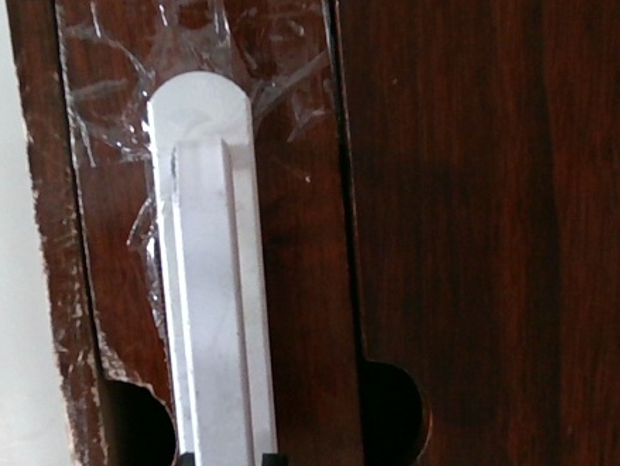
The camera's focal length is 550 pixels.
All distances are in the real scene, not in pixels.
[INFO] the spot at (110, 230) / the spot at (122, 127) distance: 3 cm
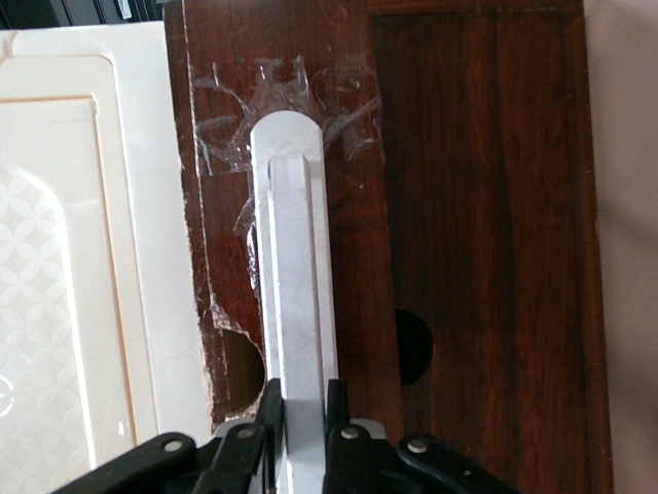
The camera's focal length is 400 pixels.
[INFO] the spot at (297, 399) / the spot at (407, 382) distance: 8 cm
